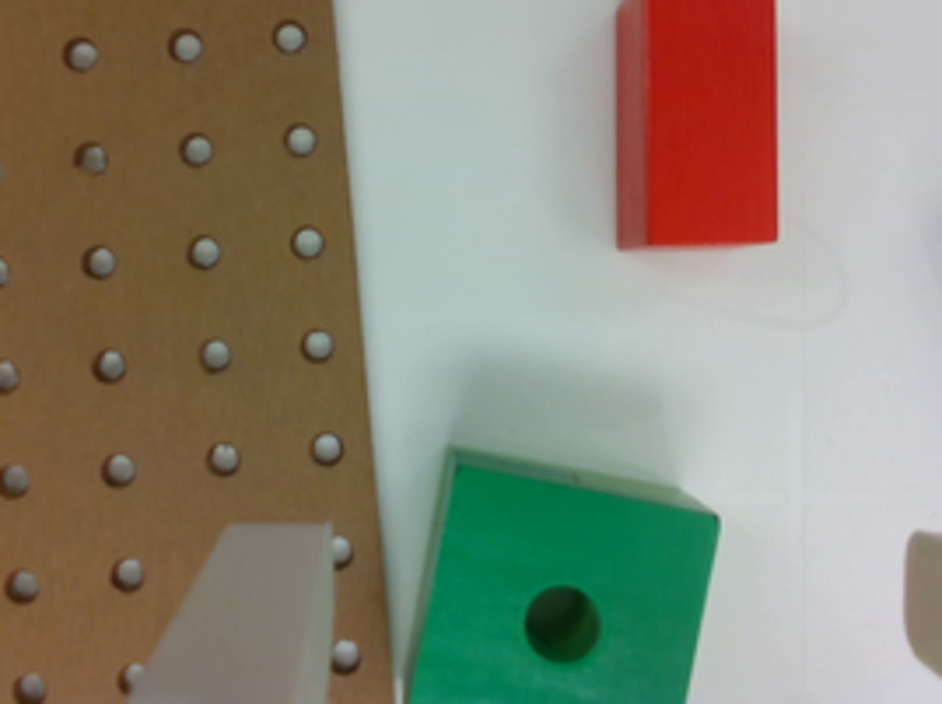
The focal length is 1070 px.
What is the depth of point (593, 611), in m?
0.236
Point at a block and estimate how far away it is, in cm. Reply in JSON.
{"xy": [695, 33], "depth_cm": 23.0}
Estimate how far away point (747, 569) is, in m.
0.259
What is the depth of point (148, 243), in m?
0.254
